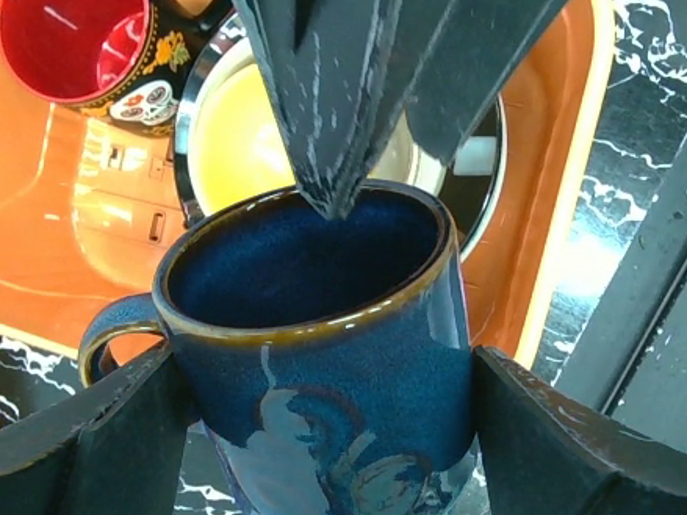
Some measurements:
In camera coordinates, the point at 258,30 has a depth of 12 cm.
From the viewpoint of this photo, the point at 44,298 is 42 cm away.
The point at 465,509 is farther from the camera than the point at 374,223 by 30 cm.
